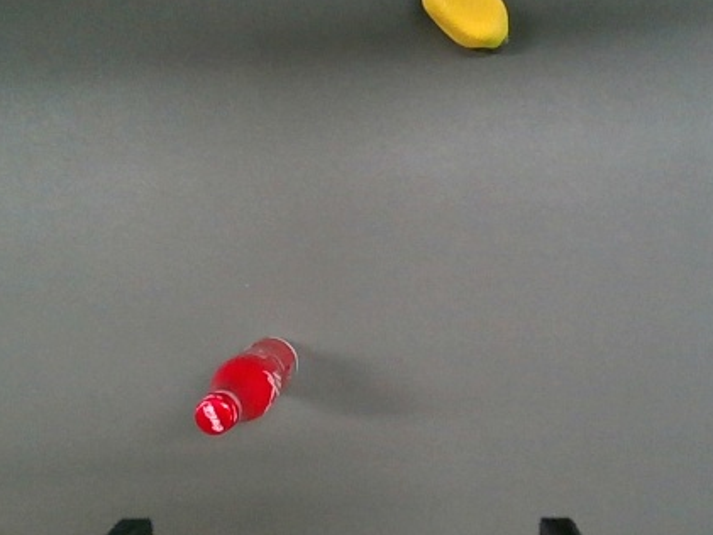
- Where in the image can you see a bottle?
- [243, 385]
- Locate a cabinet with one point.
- not in frame
